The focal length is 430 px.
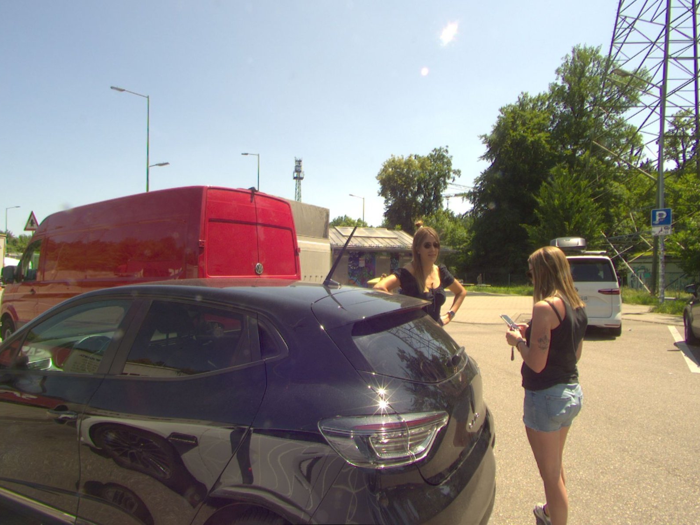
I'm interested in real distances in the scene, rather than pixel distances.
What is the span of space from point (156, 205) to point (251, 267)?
1419 millimetres

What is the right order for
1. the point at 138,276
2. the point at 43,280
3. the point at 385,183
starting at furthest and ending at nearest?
1. the point at 385,183
2. the point at 43,280
3. the point at 138,276

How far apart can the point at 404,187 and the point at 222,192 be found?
192 ft

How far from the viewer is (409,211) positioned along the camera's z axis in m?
65.4

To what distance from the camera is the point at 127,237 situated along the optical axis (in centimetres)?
562

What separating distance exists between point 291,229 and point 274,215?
1.31 ft

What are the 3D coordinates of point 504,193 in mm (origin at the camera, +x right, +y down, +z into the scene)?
(17658, -7596, 50318)

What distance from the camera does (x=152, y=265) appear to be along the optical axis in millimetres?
5240

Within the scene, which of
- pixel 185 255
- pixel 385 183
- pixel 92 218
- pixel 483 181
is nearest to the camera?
pixel 185 255

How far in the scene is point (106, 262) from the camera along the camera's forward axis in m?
5.84

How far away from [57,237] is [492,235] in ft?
170

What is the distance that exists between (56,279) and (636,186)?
6485 cm

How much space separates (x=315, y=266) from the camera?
908cm

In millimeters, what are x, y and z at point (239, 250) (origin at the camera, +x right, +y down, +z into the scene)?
(-1363, -136, 5235)

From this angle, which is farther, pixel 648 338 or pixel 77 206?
pixel 648 338

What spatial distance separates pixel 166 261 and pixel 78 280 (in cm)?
218

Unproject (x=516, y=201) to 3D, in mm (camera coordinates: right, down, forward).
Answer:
(19617, -6908, 51835)

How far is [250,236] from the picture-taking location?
542 cm

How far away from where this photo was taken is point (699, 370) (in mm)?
6833

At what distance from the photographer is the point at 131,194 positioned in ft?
18.9

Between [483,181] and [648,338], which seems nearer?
[648,338]

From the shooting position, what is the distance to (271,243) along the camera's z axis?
5728 millimetres

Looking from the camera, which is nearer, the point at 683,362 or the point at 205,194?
the point at 205,194
